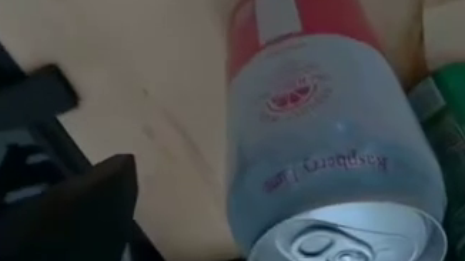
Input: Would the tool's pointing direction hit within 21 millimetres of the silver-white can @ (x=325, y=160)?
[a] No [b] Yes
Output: b
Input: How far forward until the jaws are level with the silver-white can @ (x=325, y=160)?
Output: 8 millimetres
